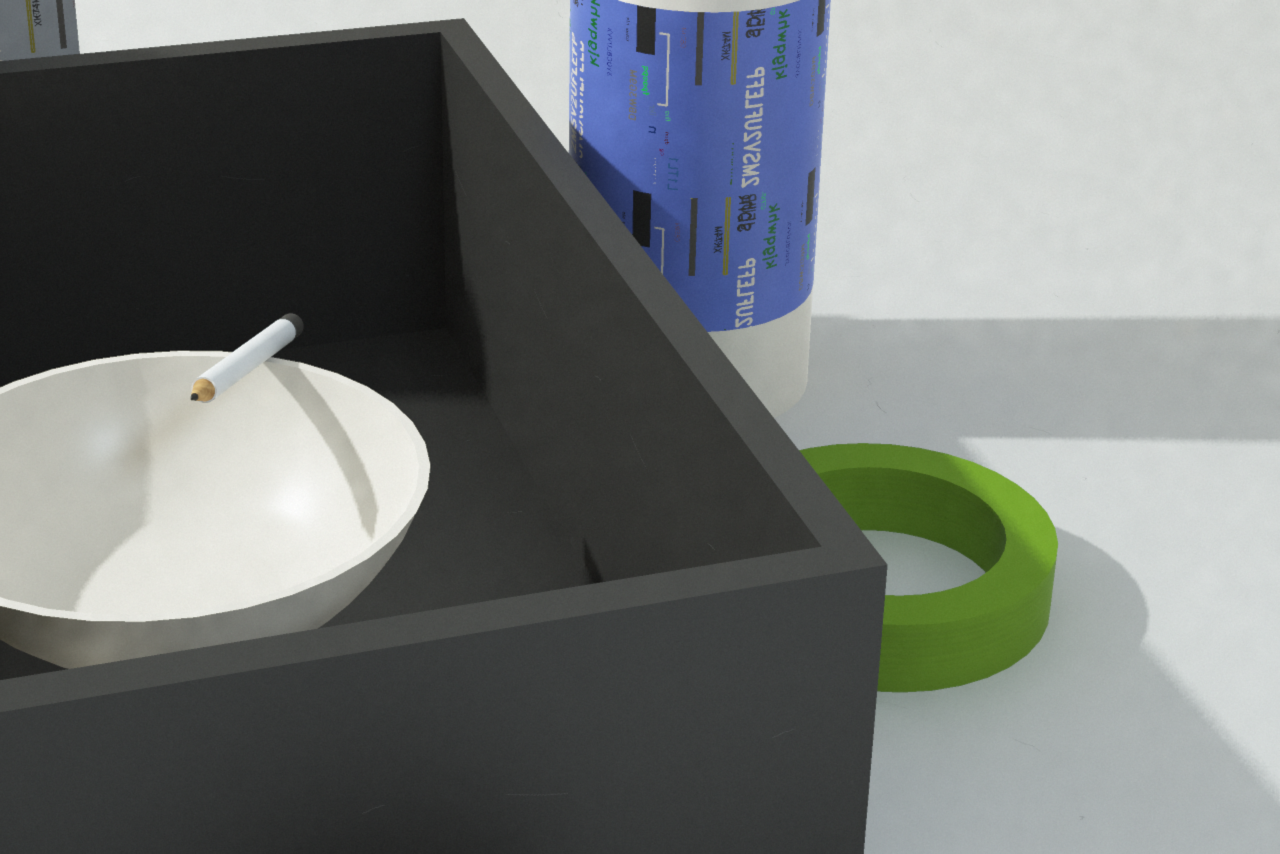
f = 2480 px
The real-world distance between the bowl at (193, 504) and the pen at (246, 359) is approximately 5.0cm.
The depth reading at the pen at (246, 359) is 70.0cm.
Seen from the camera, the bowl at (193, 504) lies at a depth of 72.1cm.
